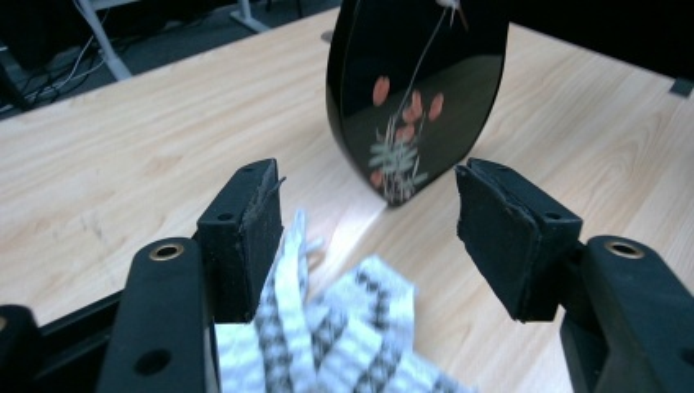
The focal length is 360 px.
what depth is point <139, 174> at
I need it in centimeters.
Approx. 33.3 cm.

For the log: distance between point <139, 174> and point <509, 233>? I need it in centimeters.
Approx. 34.4 cm.

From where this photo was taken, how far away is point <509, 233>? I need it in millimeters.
Approx. 81 mm.

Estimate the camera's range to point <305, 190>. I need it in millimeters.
Approx. 323 mm.

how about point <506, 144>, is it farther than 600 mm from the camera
No.

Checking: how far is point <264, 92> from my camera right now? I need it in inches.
Approx. 17.0 in.

